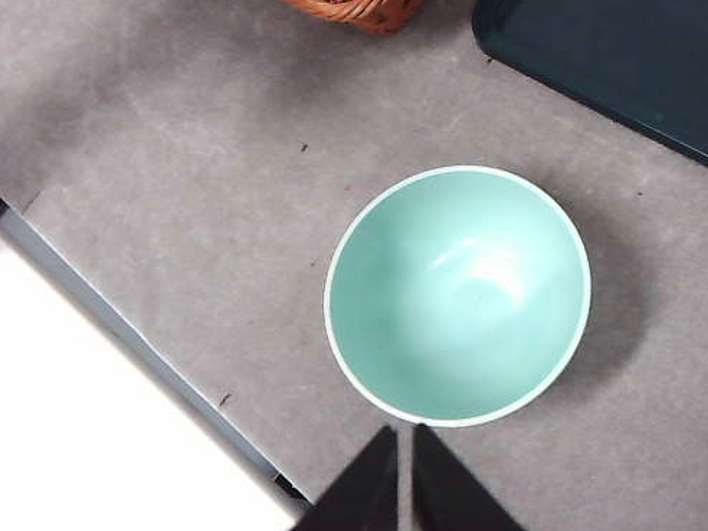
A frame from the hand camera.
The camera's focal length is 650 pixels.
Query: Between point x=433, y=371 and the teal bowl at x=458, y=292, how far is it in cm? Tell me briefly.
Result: roughly 4.4 cm
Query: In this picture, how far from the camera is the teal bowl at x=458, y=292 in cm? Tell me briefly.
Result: 32.5 cm, roughly.
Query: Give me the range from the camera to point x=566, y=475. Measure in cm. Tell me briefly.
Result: 29.2 cm from the camera.
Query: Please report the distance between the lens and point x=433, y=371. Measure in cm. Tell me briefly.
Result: Around 30.6 cm.
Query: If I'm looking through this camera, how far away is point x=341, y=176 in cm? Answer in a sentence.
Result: Point x=341, y=176 sits about 38.9 cm away.
